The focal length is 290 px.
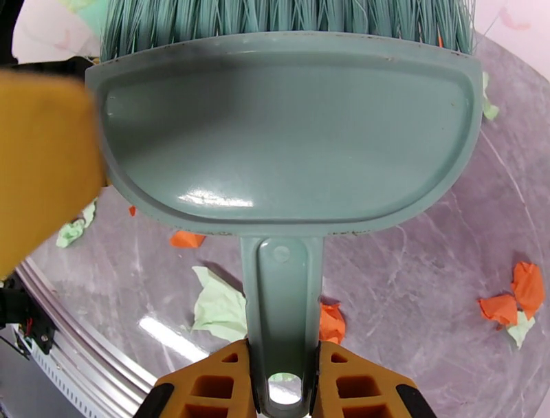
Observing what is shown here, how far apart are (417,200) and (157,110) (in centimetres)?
7.2

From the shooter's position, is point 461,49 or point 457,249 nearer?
point 461,49

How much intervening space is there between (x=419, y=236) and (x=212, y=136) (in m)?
0.283

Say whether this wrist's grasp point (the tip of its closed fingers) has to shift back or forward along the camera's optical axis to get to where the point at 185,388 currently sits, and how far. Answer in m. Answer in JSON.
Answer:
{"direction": "back", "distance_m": 0.029}

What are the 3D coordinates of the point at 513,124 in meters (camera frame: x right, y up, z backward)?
(0.346, 0.128, -0.308)

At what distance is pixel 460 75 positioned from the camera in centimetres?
6.2

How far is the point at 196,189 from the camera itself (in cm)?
7.2

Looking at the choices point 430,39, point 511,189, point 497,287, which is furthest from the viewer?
point 511,189

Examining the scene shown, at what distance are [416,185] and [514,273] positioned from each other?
322 millimetres

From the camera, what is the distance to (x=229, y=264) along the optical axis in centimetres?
30.8

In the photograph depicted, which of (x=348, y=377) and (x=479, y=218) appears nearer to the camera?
(x=348, y=377)

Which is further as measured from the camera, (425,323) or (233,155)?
(425,323)

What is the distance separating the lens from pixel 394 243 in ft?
0.964

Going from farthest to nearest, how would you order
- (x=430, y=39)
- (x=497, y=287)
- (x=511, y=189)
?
1. (x=511, y=189)
2. (x=497, y=287)
3. (x=430, y=39)

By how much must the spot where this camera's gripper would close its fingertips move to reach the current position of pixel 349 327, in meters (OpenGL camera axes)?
(0.067, -0.073, -0.189)

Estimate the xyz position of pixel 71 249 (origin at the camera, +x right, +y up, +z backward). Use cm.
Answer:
(-31.4, -5.9, -33.7)

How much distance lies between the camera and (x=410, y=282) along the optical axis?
0.927ft

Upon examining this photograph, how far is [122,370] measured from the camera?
0.956ft

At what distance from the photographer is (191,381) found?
65 mm

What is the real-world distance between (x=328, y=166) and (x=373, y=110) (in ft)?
0.060

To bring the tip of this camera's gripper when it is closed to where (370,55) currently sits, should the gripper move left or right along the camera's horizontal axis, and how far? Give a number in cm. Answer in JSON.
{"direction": "right", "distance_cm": 1.9}

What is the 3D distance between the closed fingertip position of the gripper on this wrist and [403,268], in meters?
0.234

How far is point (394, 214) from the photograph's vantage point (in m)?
0.073

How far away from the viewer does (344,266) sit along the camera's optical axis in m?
0.295

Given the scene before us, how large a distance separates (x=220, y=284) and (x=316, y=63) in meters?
0.263

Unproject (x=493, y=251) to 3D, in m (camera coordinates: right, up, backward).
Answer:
(0.254, -0.050, -0.276)

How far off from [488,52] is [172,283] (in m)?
0.606
